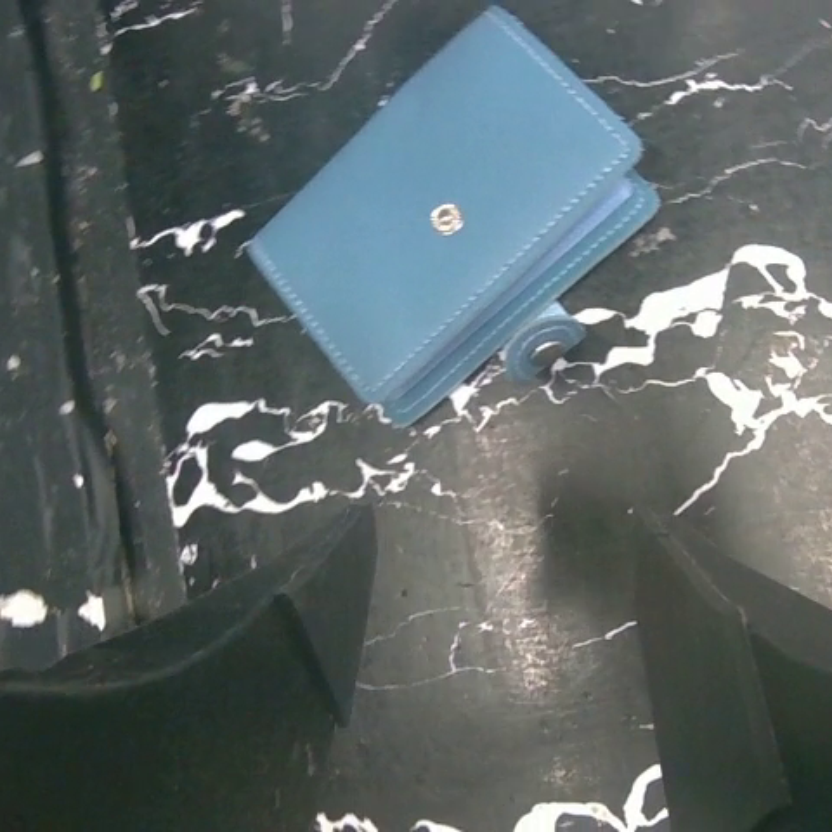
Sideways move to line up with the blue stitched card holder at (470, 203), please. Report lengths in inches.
left by 0.3 in
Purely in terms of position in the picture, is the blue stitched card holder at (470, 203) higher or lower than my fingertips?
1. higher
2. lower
1. higher
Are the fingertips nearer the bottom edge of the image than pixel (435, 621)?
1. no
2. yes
1. no
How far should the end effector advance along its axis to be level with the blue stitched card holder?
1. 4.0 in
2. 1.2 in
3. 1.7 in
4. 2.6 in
1. 4.0 in
